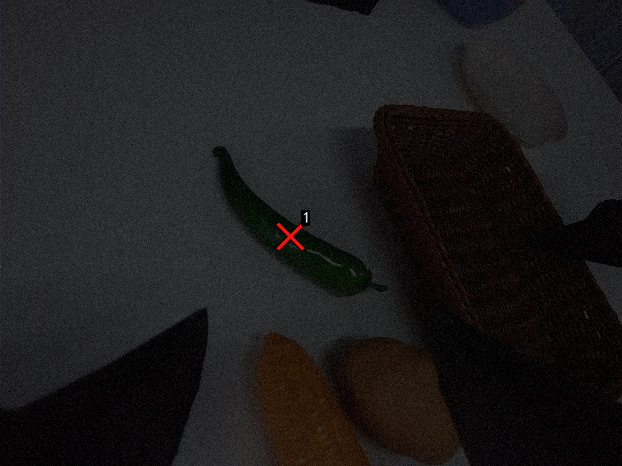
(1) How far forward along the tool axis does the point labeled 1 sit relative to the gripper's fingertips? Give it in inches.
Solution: 7.4
